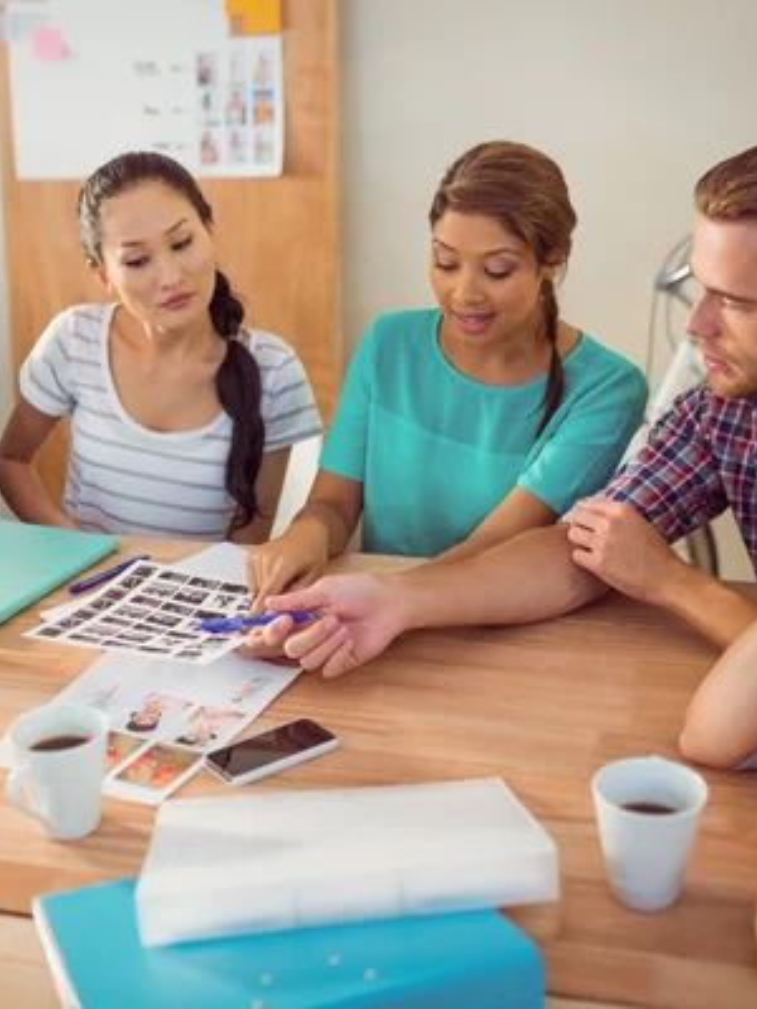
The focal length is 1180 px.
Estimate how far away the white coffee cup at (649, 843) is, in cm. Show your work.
Edges: (649, 755), (649, 912)
Physical size ≈ 11.5 cm
Size in pixels = 912 - 755 = 157 px
Depth = focal length · physical size / size in pixels = 1180 · 11.5 / 157 = 86.4 cm
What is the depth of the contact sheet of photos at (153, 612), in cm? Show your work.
Edges: (46, 615), (240, 643)
Physical size ≈ 22.9 cm
Size in pixels = √((240 - 46)² + (643 - 615)²) = 196 px
Depth = focal length · physical size / size in pixels = 1180 · 22.9 / 196 = 137.9 cm
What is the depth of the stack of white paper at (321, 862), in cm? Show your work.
Edges: (135, 886), (554, 841)
Physical size ≈ 30.4 cm
Size in pixels = √((554 - 135)² + (886 - 841)²) = 421 px
Depth = focal length · physical size / size in pixels = 1180 · 30.4 / 421 = 85.2 cm
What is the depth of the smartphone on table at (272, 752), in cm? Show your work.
Edges: (214, 774), (328, 729)
Physical size ≈ 11.1 cm
Size in pixels = √((328 - 214)² + (774 - 729)²) = 123 px
Depth = focal length · physical size / size in pixels = 1180 · 11.1 / 123 = 106.5 cm
